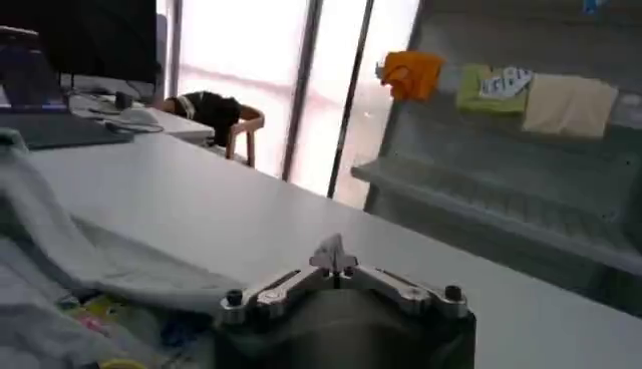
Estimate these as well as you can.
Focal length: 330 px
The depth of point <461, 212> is 105.3 centimeters.
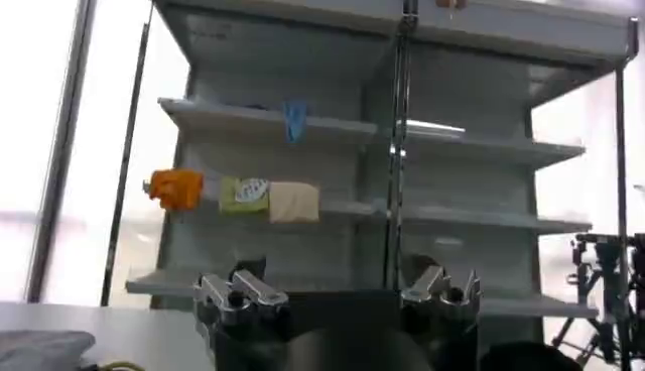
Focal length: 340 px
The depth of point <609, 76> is 151.4 centimeters.
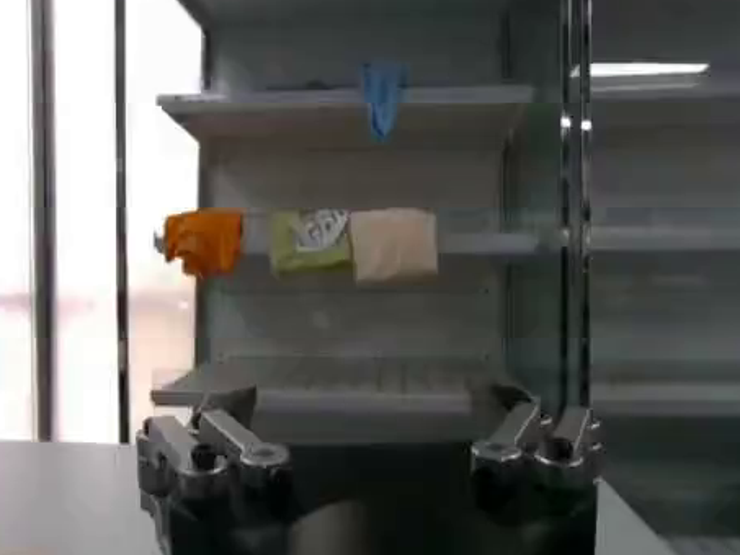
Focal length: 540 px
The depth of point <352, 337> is 160.8 centimeters.
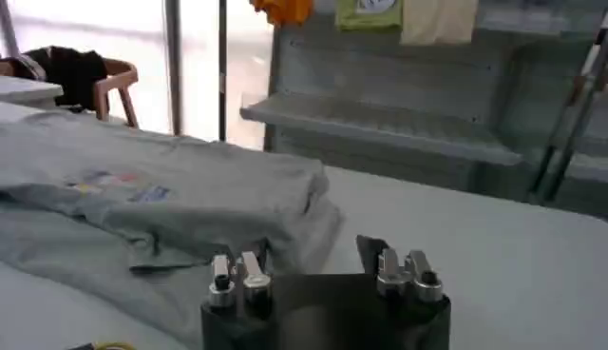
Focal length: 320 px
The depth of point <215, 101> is 178.3 centimeters.
